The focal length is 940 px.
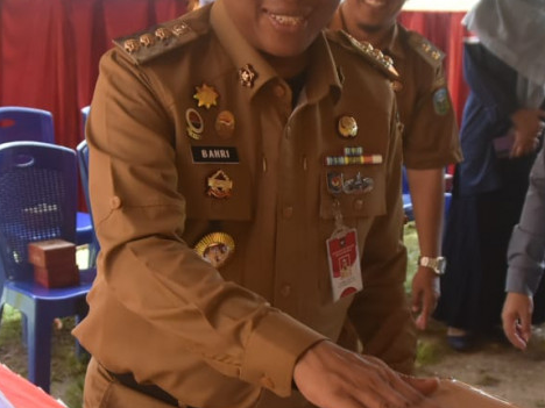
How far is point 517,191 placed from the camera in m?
4.40

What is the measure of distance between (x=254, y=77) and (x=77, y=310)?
2289mm

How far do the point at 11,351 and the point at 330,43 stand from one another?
3.13 m

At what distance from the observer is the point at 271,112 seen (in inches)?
60.5

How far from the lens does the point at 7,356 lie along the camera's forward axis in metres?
4.26

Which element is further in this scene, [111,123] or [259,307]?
[111,123]

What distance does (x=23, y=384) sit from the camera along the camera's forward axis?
2.04 metres

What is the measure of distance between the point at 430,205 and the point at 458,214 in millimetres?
2048

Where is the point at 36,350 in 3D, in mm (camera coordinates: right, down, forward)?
(-881, 549, 3482)

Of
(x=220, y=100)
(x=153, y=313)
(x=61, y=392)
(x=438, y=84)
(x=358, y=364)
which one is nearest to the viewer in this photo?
(x=358, y=364)

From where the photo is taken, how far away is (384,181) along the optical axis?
168 cm

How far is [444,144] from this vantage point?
2556mm

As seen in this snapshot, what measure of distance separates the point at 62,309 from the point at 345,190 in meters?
2.17

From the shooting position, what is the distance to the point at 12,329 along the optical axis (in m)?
4.67

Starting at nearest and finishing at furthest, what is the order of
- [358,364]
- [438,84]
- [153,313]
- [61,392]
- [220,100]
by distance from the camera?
[358,364] < [153,313] < [220,100] < [438,84] < [61,392]

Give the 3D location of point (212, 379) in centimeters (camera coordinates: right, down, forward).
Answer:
(-9, 28, 147)

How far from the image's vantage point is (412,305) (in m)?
2.14

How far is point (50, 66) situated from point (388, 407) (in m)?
4.33

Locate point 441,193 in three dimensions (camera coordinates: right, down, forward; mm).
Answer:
(452, -26, 2537)

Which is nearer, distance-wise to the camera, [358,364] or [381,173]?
[358,364]

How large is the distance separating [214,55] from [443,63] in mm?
1283

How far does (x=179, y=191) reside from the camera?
1425 mm

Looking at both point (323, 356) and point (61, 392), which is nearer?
point (323, 356)
